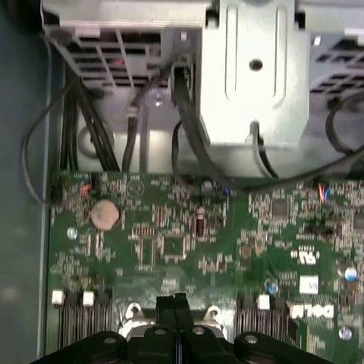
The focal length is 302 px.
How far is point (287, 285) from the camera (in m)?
0.211
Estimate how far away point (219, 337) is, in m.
0.110
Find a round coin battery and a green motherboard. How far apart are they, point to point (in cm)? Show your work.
Round coin battery: pixel (104, 215), depth ≈ 20.8 cm
Green motherboard: pixel (164, 242), depth ≈ 21.3 cm
Offset across the image ≈ 4.6 cm
Depth offset = 21.3 - 20.8 = 0.5 cm
Total distance = √(offset across the image² + depth offset²) = √(4.6² + 0.5²) = 4.6 cm
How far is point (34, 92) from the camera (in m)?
0.186
